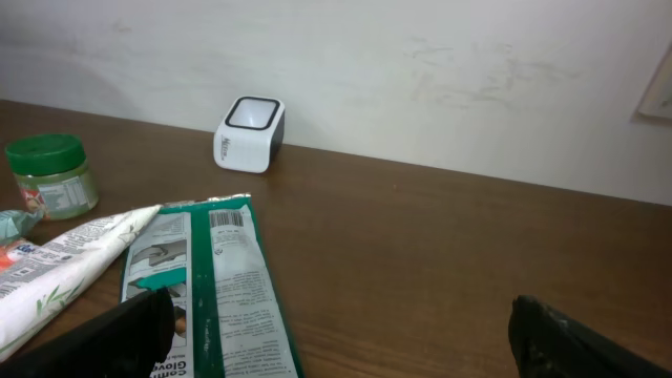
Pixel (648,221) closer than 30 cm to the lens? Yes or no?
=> no
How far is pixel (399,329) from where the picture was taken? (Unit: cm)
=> ~30.1 cm
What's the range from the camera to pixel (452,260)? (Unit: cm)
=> ~39.3 cm
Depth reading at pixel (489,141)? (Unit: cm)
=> ~57.6 cm
